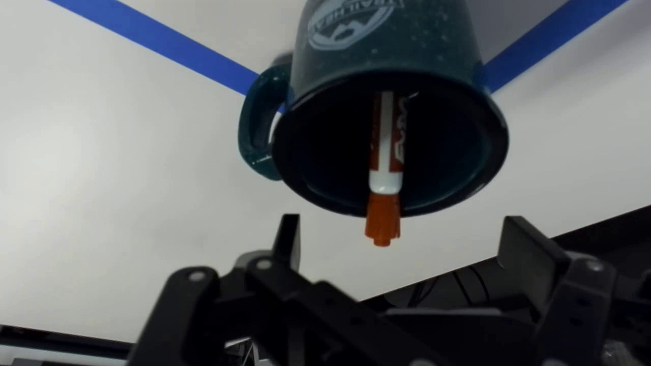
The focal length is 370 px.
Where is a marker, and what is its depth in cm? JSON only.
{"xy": [389, 103], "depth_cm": 18.0}
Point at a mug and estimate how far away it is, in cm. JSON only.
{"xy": [376, 46], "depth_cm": 14.0}
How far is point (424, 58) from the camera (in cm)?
13.6
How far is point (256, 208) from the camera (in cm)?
41.5
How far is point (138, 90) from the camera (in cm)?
26.9
